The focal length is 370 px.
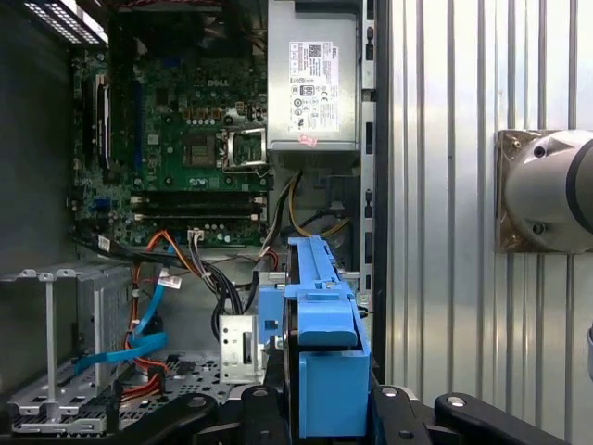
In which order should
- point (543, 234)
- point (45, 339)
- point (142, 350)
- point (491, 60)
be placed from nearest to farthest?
point (142, 350)
point (45, 339)
point (543, 234)
point (491, 60)

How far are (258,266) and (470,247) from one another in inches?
10.95

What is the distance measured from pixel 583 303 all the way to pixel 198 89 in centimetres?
57.3

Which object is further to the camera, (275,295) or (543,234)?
(543,234)

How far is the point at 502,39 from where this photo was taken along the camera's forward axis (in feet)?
1.554

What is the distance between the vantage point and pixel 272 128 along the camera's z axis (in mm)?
316

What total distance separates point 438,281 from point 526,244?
11.9cm

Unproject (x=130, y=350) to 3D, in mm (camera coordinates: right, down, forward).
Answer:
(-134, 101, 297)

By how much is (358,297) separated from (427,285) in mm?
211

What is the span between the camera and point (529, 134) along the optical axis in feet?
1.520

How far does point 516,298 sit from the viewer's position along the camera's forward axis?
1.584 ft

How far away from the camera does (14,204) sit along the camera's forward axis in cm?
35.6

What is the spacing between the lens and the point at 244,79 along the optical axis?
1.491ft

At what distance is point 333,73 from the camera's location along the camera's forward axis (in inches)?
12.41

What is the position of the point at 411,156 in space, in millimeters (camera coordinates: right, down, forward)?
(153, -92, 477)

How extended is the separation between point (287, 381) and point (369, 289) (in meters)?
0.204

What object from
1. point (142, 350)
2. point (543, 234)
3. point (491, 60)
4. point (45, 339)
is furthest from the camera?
point (491, 60)

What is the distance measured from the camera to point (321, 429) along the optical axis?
0.355ft

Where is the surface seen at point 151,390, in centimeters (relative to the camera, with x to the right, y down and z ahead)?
(-13.0, 14.9, 33.1)

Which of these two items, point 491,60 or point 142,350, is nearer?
point 142,350

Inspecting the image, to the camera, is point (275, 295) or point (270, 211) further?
point (270, 211)

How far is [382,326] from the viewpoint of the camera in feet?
1.012

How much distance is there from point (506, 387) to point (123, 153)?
1.864 feet
